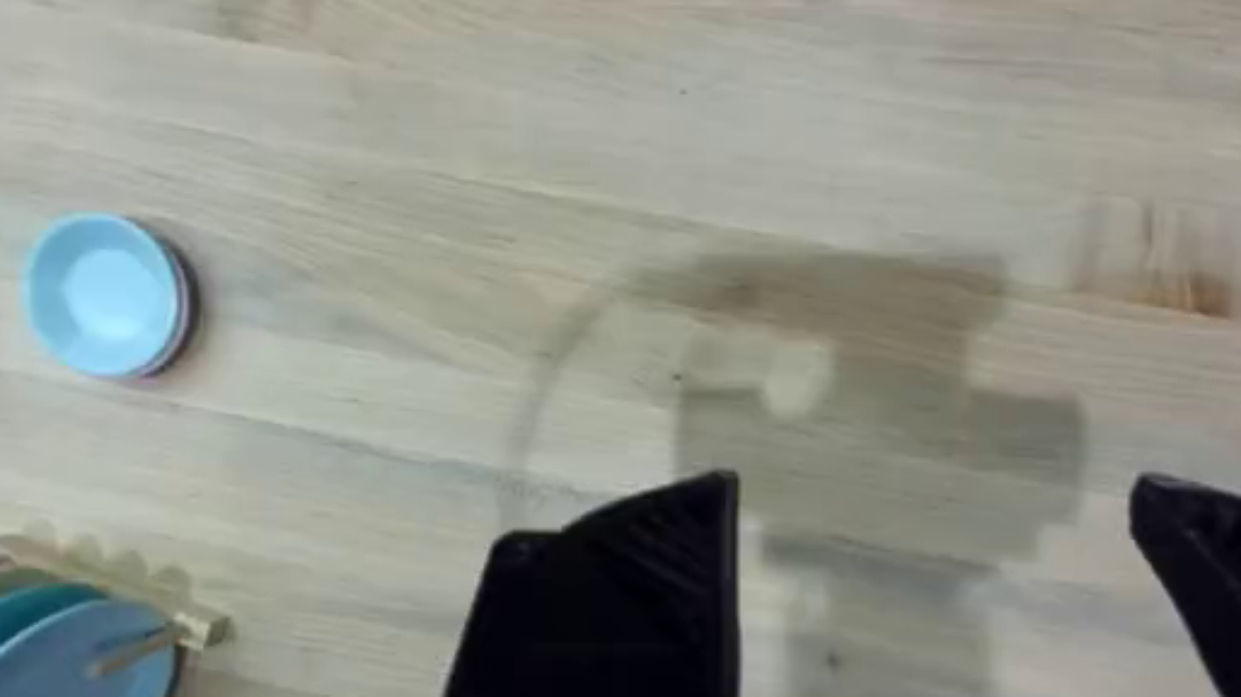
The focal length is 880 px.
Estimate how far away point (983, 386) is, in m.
0.43
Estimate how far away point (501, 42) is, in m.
0.43
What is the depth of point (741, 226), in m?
0.43
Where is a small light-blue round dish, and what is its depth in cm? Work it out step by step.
Location: (107, 296)
Endpoints: (25, 296), (197, 296)
Span in pixels = 197 - 25 = 172 px
Physical span ≈ 8.9 cm
Distance from the camera = focal length * physical span / span in pixels = 880 * 8.9 / 172 = 45.5 cm
